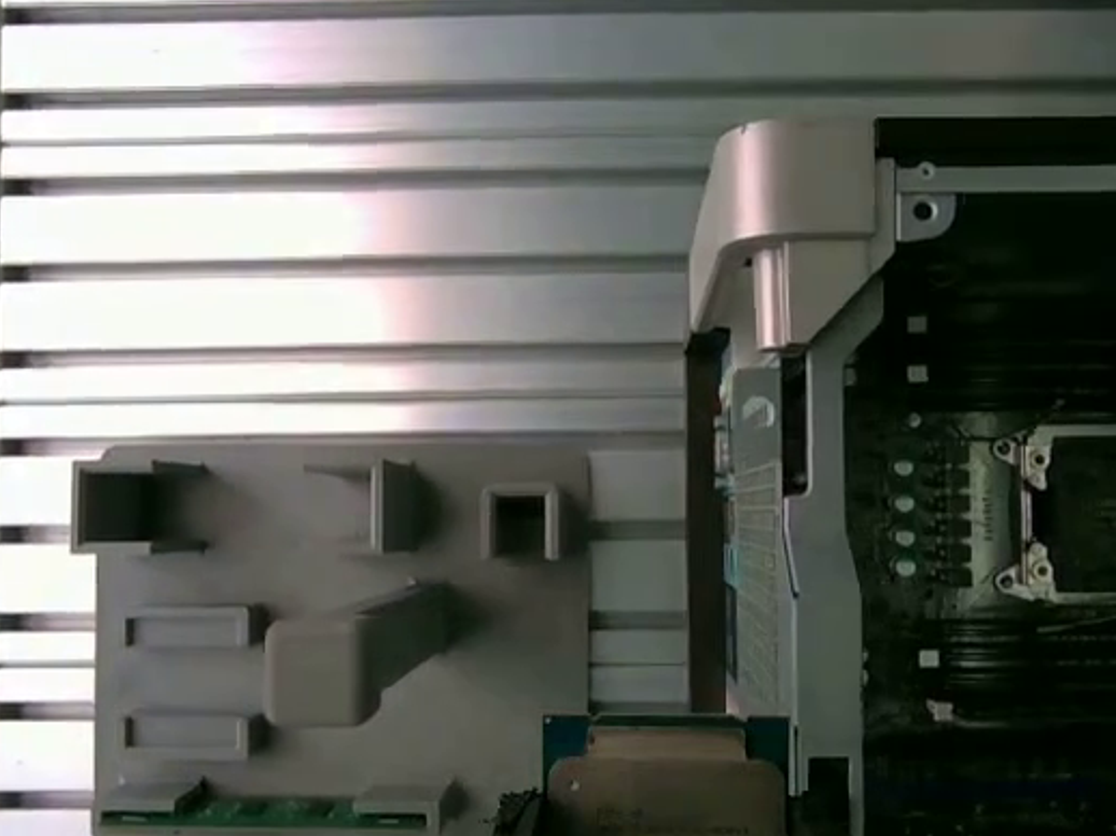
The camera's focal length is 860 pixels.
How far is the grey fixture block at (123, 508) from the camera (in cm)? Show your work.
True span: about 4.5 cm
Edges: (74, 508), (182, 508)
Apparent span = 182 - 74 = 108 px
Distance = focal length * true span / apparent span = 860 * 4.5 / 108 = 35.8 cm
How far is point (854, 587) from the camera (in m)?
0.209
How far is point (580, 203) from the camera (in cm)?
38.4
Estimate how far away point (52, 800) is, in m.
0.383
